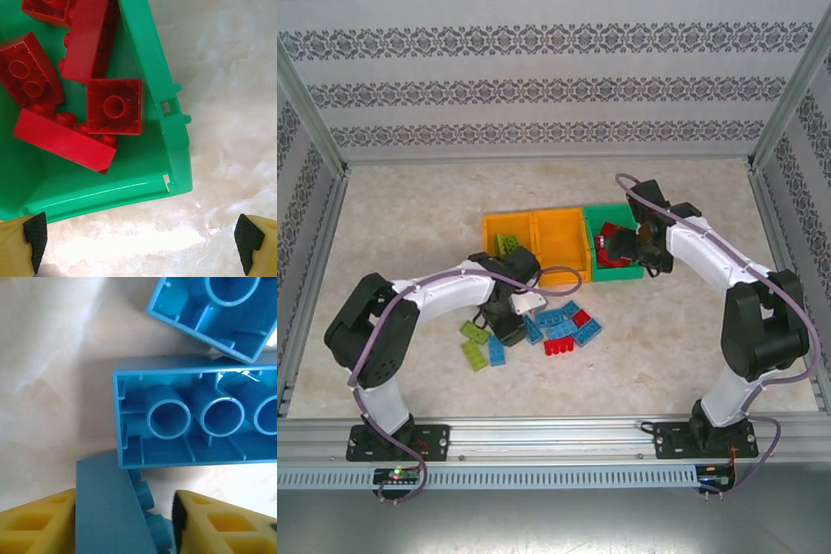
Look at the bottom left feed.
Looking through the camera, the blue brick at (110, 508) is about 67 mm away.
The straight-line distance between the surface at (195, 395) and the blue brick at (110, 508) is 45 mm.
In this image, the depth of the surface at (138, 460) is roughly 74 mm.
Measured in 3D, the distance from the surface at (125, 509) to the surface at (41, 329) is 66 mm.
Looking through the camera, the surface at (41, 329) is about 77 mm away.
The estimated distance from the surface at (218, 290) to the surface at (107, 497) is 70 mm.
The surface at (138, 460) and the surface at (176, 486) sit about 41 mm from each other.
